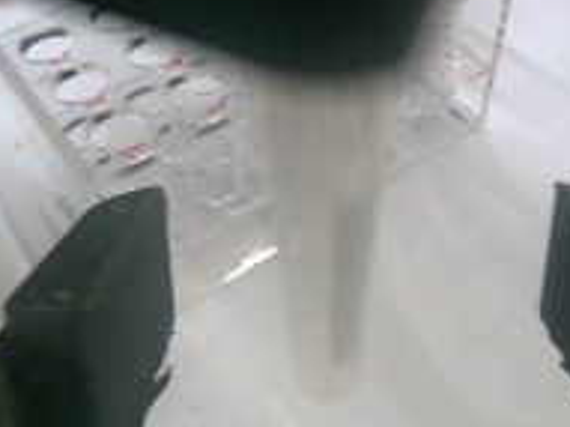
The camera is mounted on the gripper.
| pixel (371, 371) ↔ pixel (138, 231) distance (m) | 0.13 |
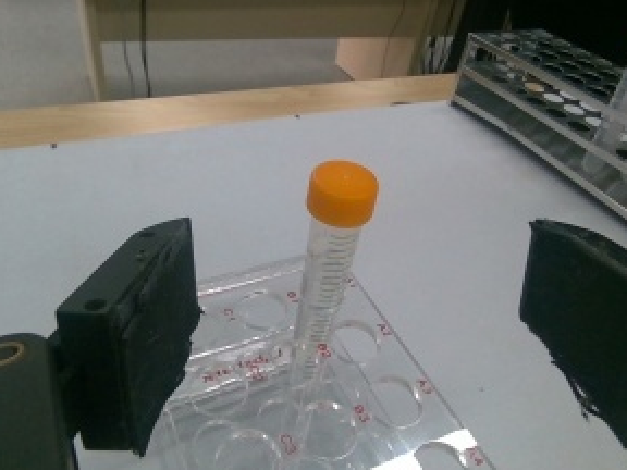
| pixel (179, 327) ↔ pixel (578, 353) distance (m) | 0.07 |
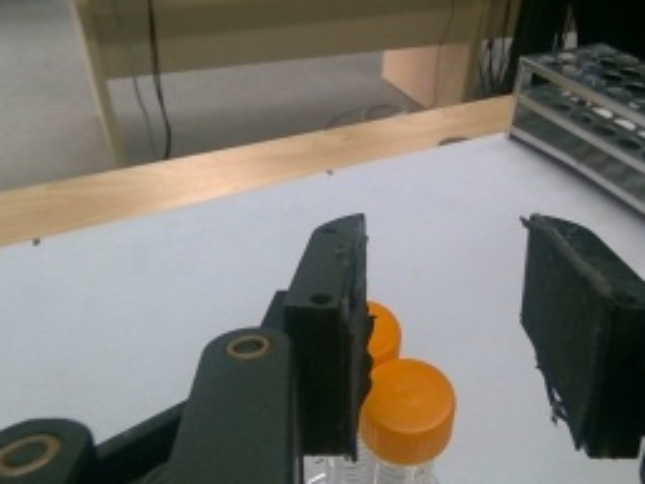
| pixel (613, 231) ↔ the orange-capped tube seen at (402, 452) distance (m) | 0.32 |
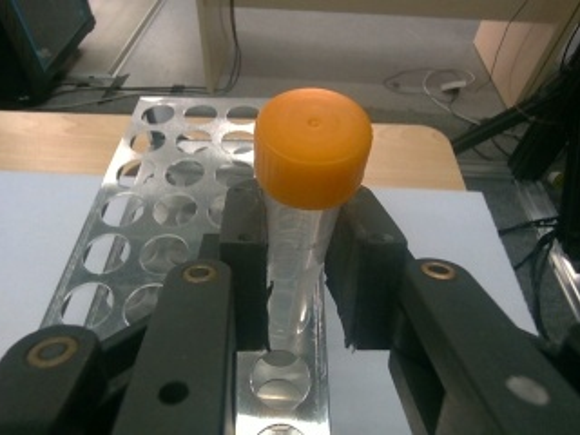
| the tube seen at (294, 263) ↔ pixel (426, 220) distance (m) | 0.20 |
